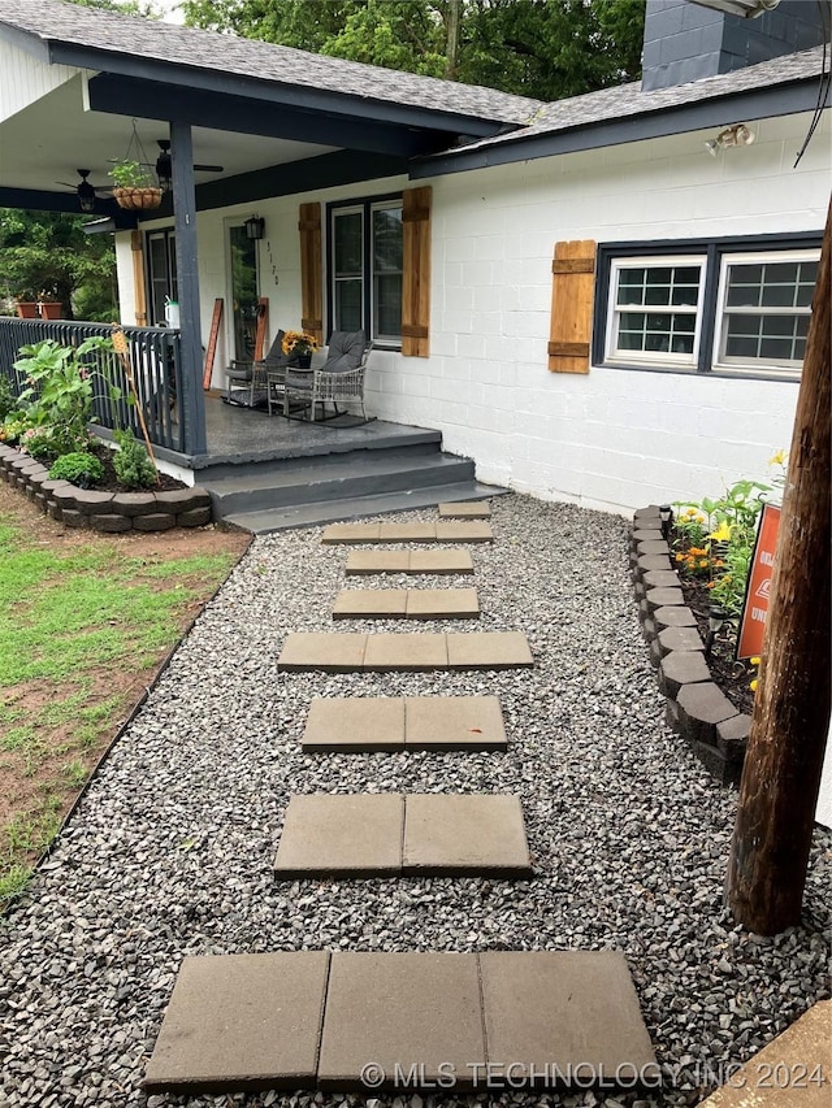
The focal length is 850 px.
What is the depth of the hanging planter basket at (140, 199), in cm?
662.5
